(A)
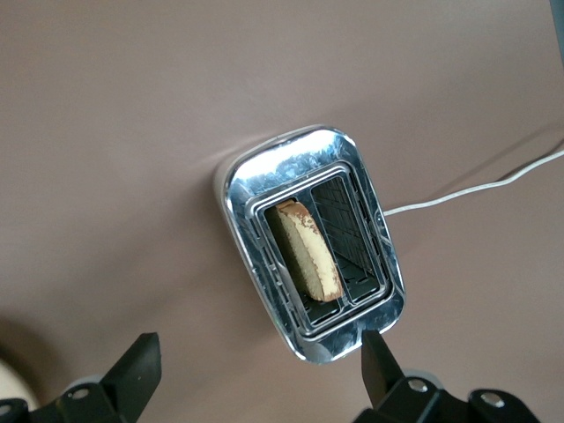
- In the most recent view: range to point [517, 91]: 23.8 inches
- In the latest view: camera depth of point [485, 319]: 26.0 inches
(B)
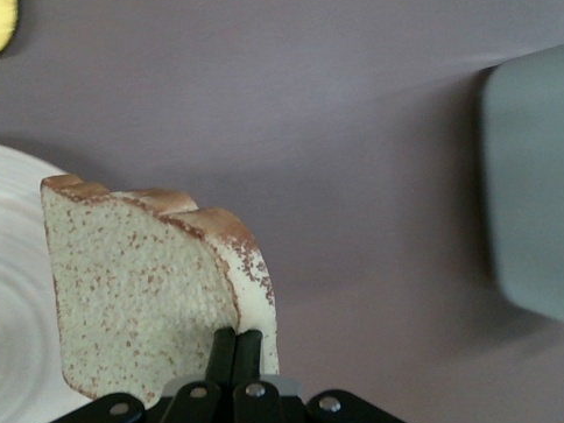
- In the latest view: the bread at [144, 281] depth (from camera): 6.7 inches
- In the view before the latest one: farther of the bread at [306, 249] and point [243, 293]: point [243, 293]
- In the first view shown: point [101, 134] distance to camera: 17.3 inches
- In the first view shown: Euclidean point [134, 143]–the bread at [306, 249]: 11.3 inches
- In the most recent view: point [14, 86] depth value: 12.1 inches
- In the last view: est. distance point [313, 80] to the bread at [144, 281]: 10.4 inches
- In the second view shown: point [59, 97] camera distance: 12.5 inches
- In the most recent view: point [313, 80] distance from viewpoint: 15.1 inches
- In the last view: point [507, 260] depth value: 16.8 inches
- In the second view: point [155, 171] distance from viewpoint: 13.6 inches
